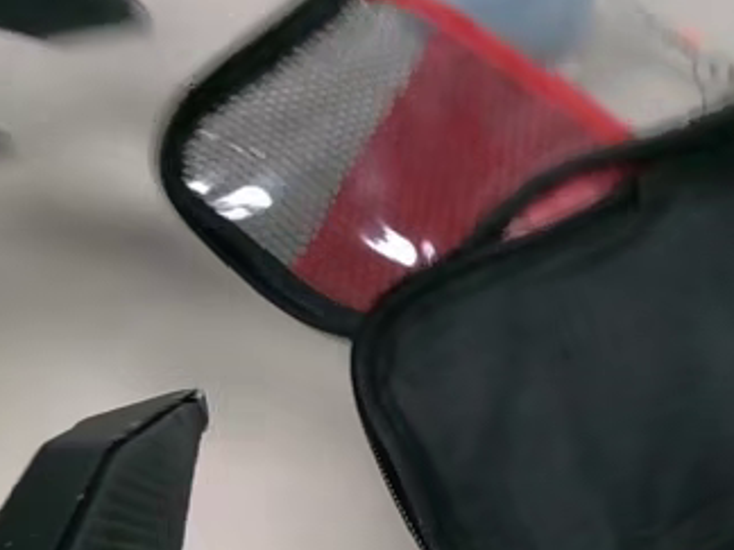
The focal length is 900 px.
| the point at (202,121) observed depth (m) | 0.315 |
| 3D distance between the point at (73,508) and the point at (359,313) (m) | 0.205 |
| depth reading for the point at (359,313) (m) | 0.274 |
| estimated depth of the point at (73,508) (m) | 0.070 |
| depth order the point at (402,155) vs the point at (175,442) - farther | point at (402,155) |
